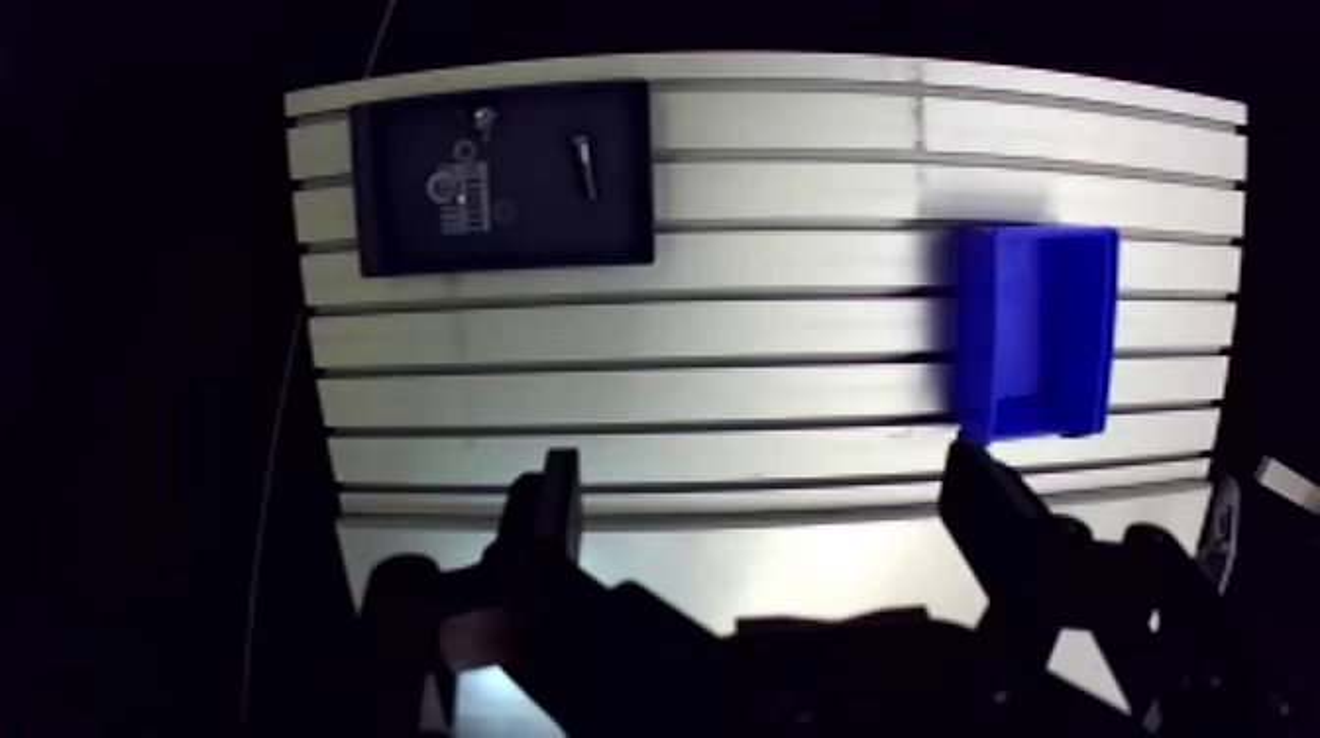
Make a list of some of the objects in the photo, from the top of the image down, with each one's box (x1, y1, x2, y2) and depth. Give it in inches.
1. black tray: [350, 80, 654, 277], 20.1 in
2. metal bolt: [572, 135, 597, 200], 19.3 in
3. metal ring: [426, 169, 462, 206], 20.2 in
4. blue plastic bin: [953, 226, 1120, 444], 20.6 in

